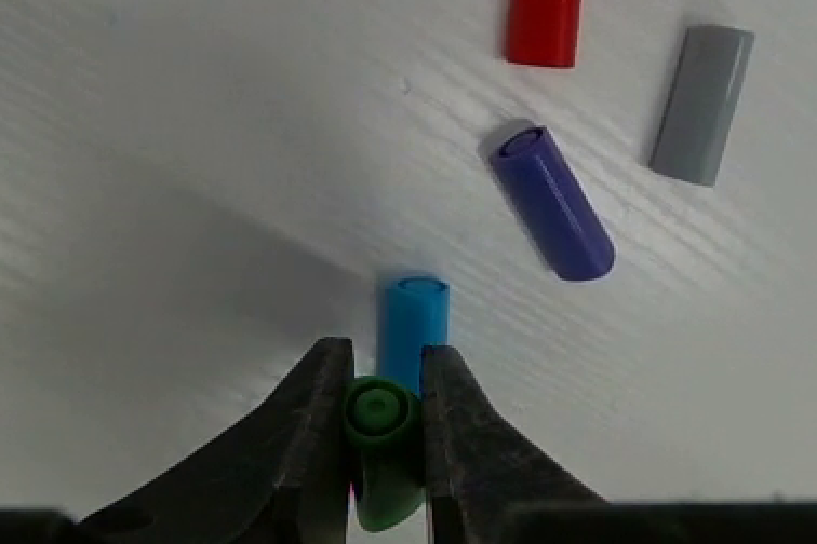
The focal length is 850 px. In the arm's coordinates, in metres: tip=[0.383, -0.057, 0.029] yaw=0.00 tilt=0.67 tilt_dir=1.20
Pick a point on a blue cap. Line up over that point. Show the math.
Blue cap: pixel (418, 298)
Where the gripper would land: (371, 333)
Offset right in the image ≈ 0.008 m
Offset up in the image ≈ 0.007 m
Image right, in the arm's axes = (cos(yaw), sin(yaw)) = (cos(0.00), sin(0.00)) = (1.000, 0.000)
Image up, in the arm's axes = (-sin(yaw), cos(yaw)) = (0.000, 1.000)
Move = offset right · image right + offset up · image up = 0.008 · (1.000, 0.000) + 0.007 · (0.000, 1.000) = (0.008, 0.007) m
Goal = tip + move = (0.383, -0.057) + (0.008, 0.007) = (0.391, -0.050) m
Distance to move = √(0.008² + 0.007²) = 0.011 m
Lined up before moving (within 0.02 m)? 0.011 < 0.02, so yes
